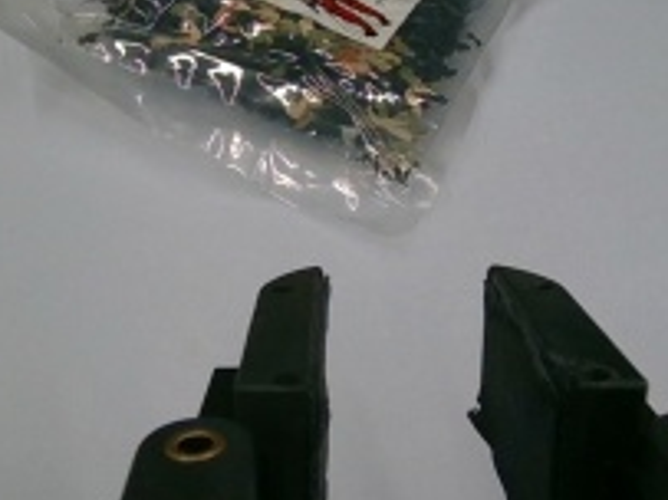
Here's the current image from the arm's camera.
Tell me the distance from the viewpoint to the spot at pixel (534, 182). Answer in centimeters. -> 28.9cm
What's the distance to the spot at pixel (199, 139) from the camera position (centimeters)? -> 28.1cm
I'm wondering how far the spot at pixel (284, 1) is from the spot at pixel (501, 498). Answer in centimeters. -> 22.7cm
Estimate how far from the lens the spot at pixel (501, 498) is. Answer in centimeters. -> 19.0cm
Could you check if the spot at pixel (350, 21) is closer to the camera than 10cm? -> no
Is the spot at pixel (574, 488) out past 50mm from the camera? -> yes
